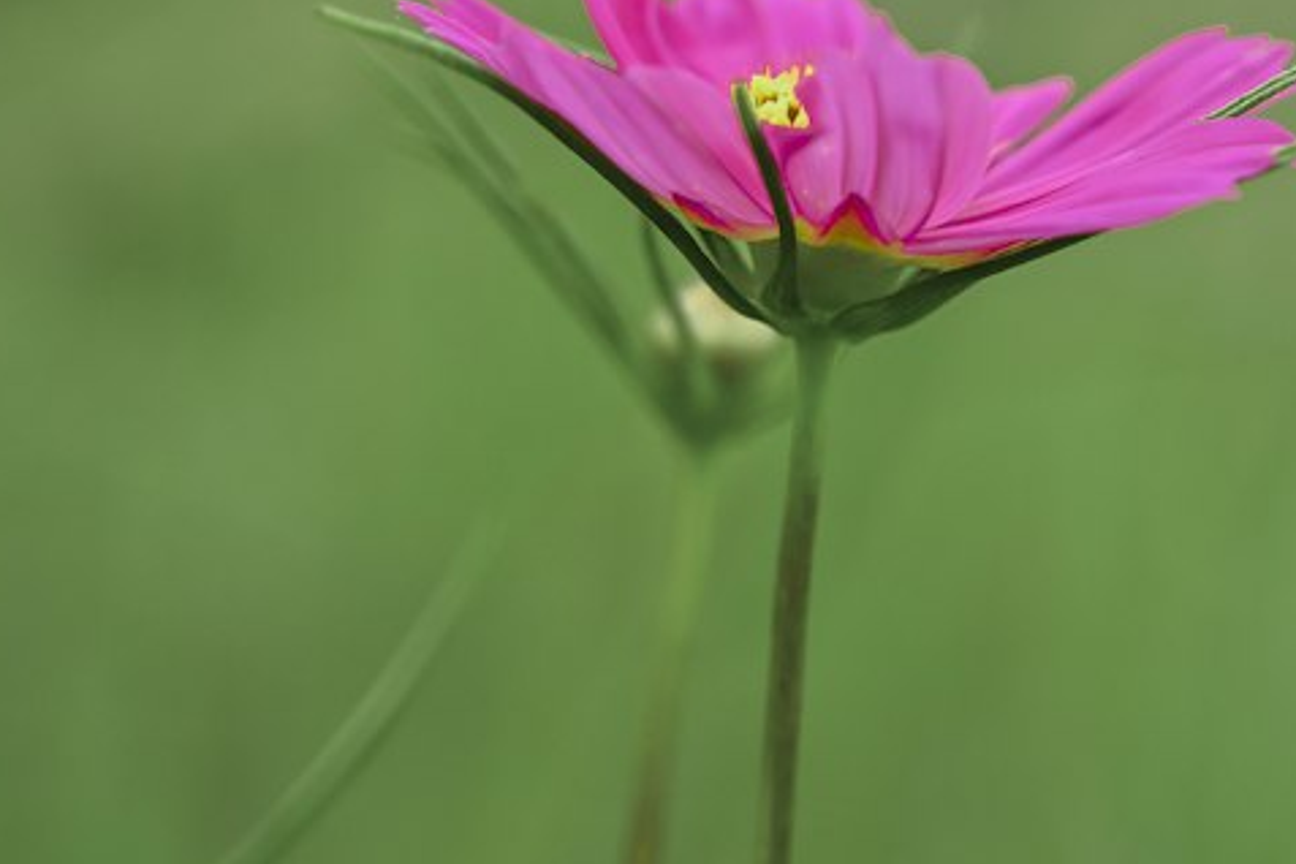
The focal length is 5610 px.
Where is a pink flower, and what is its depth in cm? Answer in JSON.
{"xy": [865, 115], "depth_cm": 38.2}
